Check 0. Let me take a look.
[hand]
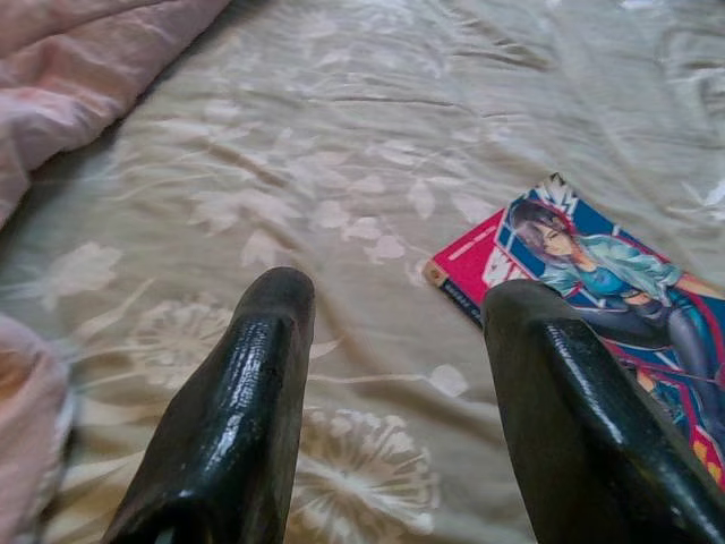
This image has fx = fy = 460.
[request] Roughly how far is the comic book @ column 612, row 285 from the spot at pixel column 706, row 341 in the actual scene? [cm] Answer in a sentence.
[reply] I'd say 6.4 cm.
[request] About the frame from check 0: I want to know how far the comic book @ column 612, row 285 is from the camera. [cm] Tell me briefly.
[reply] About 30.2 cm.
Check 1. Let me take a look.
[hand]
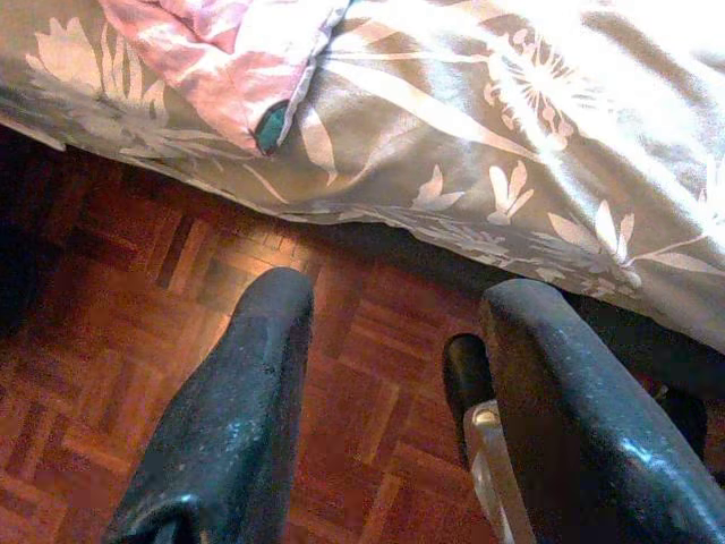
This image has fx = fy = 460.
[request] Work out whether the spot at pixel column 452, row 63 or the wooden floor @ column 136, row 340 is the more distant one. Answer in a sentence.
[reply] The farther one is the wooden floor @ column 136, row 340.
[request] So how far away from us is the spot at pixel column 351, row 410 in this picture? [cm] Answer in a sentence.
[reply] That's 69.9 cm.
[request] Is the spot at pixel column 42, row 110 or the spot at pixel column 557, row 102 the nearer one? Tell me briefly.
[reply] Going with the spot at pixel column 557, row 102.
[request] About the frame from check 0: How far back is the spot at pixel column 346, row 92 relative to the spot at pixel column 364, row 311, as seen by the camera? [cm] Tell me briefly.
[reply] About 12.6 cm further away.
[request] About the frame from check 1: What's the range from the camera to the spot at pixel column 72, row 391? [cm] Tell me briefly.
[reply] Roughly 75.3 cm.
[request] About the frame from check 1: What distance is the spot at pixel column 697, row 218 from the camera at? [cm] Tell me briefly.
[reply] Around 25.5 cm.
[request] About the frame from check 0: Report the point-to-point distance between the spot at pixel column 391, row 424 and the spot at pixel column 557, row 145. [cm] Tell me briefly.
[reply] About 30.3 cm.
